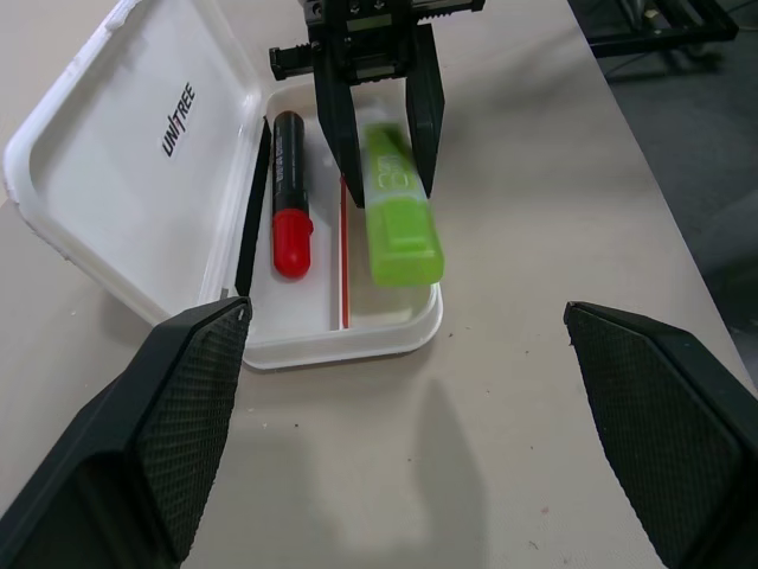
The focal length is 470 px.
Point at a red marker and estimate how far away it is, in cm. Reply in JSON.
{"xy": [290, 191], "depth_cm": 22.8}
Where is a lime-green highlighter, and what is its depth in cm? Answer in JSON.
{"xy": [399, 210], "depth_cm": 17.7}
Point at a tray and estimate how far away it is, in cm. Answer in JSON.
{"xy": [357, 338], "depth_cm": 17.3}
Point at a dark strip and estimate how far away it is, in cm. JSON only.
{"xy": [254, 202], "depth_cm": 23.7}
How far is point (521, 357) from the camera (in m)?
0.175
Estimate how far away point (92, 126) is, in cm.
15.2
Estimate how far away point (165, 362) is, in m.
0.069
